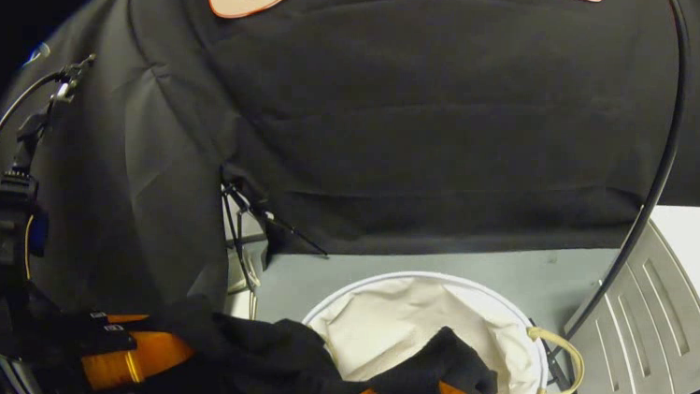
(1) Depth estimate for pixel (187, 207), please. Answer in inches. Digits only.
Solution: 32.8
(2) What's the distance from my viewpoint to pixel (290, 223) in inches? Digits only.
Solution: 40.8
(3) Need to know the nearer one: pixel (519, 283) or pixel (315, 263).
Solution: pixel (519, 283)
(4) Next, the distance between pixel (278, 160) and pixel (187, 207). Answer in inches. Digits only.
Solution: 13.0
